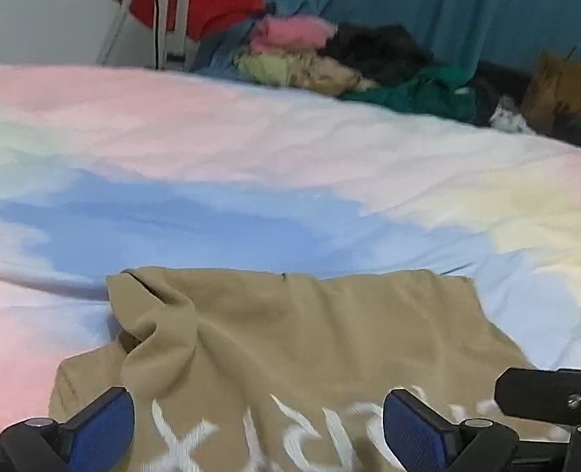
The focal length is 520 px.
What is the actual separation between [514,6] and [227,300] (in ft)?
6.273

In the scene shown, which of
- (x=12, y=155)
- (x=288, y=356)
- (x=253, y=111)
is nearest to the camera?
(x=288, y=356)

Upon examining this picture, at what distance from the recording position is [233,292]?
0.257 metres

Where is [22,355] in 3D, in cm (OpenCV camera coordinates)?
(-14.4, 6.3, 24.6)

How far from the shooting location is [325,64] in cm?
139.4

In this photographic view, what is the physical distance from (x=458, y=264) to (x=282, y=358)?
249mm

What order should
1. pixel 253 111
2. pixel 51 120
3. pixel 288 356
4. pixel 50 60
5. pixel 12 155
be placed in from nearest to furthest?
1. pixel 288 356
2. pixel 12 155
3. pixel 51 120
4. pixel 253 111
5. pixel 50 60

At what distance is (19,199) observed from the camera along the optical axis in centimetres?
37.4

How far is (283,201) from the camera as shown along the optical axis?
45.9 centimetres

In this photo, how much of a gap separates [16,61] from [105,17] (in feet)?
1.203

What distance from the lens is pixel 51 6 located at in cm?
153.8

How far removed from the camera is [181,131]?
55.5cm

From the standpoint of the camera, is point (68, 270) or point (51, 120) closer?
point (68, 270)

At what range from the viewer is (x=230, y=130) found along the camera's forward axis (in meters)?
0.585

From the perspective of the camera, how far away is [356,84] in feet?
4.580

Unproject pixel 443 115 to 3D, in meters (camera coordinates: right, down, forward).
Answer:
(0.417, -0.329, 1.339)

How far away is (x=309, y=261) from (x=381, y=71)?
1.186 m

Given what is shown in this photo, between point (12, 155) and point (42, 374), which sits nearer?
point (42, 374)

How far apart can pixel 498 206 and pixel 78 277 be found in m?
0.460

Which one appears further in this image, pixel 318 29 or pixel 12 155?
pixel 318 29

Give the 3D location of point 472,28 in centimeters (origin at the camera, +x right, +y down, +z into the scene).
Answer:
(67.6, -77.0, 171.5)

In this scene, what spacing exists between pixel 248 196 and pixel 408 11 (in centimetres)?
152.9

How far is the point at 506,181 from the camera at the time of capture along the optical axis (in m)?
0.637
